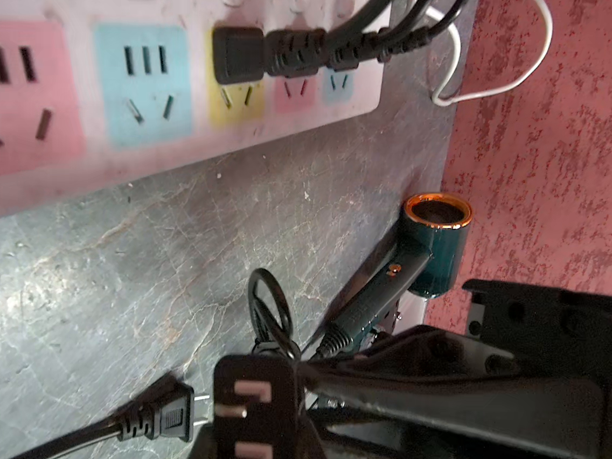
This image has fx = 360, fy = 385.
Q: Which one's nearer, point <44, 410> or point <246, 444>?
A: Point <246, 444> is in front.
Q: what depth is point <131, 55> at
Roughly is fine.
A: About 0.11 m.
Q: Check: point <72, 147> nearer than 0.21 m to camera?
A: yep
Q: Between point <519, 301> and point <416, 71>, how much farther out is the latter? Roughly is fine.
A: Roughly 0.24 m farther from the camera.
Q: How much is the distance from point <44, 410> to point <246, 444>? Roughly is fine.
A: They're about 0.12 m apart.
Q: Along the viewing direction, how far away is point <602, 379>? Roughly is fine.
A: It's about 0.12 m away.
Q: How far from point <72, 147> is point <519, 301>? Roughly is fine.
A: Approximately 0.17 m.
